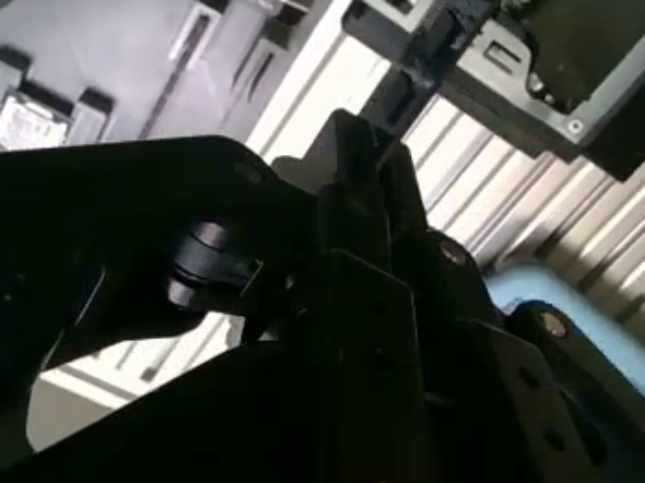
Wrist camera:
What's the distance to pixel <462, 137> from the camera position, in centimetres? 40.9 cm, roughly.
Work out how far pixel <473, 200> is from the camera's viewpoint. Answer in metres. Estimated at 0.432 m.
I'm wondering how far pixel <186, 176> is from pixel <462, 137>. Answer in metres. roughly 0.323 m
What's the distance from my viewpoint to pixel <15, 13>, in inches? 14.4 in from the camera.
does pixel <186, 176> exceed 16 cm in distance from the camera no
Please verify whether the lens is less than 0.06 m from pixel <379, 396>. no
